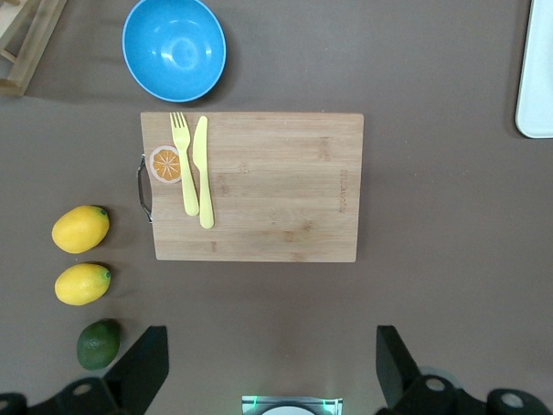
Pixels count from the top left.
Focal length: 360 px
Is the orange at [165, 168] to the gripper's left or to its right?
Left
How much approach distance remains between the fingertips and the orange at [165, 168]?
14.9 inches
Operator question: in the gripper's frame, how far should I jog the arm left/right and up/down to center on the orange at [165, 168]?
7.3 inches to the left; 3.0 inches up
